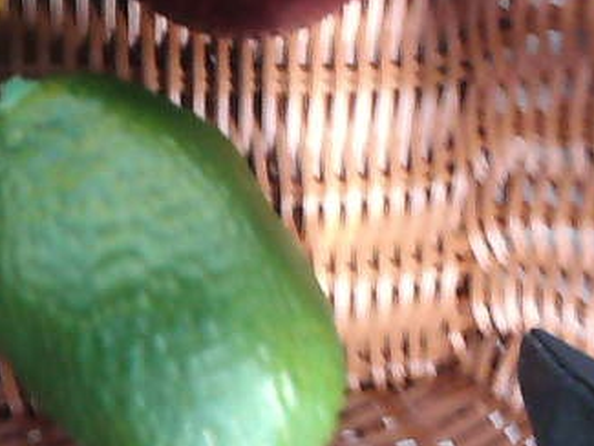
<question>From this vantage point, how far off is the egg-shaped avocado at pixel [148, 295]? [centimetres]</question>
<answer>Approx. 12.9 cm</answer>
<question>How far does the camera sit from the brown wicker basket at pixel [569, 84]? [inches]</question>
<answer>Approx. 6.7 in</answer>
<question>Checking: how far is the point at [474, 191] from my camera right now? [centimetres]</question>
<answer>Approx. 19.4 cm</answer>
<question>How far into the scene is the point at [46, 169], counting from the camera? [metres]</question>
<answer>Approx. 0.133 m</answer>
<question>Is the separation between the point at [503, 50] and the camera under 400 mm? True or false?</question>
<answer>True</answer>
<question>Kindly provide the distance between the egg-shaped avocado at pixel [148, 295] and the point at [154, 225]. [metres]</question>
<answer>Approx. 0.011 m</answer>
